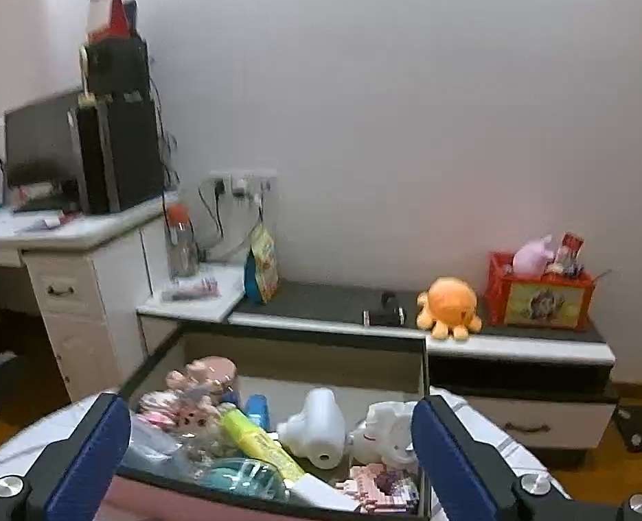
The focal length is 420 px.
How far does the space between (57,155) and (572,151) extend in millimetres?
1858

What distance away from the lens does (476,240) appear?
1.360 m

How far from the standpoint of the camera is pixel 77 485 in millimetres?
71

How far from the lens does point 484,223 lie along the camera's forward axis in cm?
133.6

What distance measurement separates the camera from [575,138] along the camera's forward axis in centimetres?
117.6

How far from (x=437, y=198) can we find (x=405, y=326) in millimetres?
445

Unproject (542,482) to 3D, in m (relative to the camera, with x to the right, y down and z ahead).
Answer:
(0.051, 0.047, 0.075)

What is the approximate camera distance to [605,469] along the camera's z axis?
1.052 metres

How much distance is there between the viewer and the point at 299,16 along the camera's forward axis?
1229 millimetres

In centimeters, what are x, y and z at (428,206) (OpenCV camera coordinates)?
(35.6, -18.0, 135.9)

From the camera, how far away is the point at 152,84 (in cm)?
138.3

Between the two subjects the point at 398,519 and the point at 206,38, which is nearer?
the point at 398,519

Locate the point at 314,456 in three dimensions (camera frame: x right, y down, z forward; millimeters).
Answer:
(-2, 157, 316)

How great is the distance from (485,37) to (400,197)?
2.017ft

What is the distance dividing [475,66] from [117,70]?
1125 millimetres

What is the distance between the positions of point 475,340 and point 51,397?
161.2cm

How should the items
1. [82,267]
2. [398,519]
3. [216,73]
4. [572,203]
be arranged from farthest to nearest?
[216,73], [572,203], [82,267], [398,519]

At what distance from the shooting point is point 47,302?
1.129m

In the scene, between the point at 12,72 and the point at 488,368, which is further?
the point at 12,72

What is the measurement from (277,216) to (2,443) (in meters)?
1.362

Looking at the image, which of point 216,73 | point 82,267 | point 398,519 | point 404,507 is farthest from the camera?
point 216,73

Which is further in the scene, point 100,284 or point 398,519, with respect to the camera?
point 100,284
